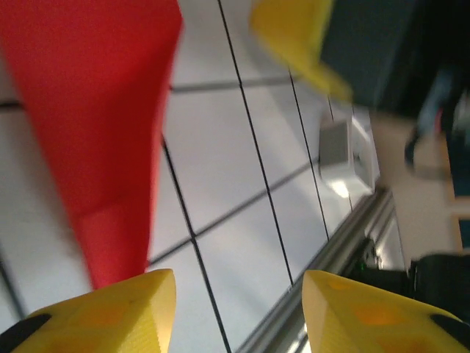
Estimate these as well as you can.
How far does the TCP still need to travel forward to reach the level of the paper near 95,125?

Roughly 83 millimeters.

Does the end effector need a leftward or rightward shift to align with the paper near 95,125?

Left, as far as I can tell.

